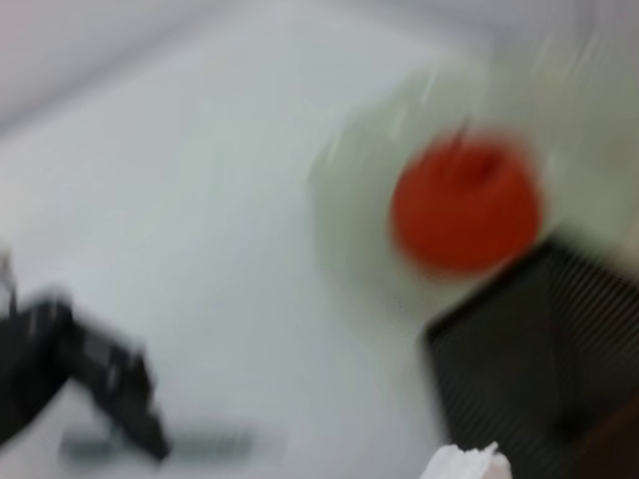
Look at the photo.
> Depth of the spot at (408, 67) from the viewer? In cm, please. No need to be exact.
63cm
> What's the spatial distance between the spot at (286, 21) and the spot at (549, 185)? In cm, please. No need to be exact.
36cm
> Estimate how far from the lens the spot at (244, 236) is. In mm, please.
535mm
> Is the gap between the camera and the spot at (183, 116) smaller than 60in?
yes
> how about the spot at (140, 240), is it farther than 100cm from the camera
no
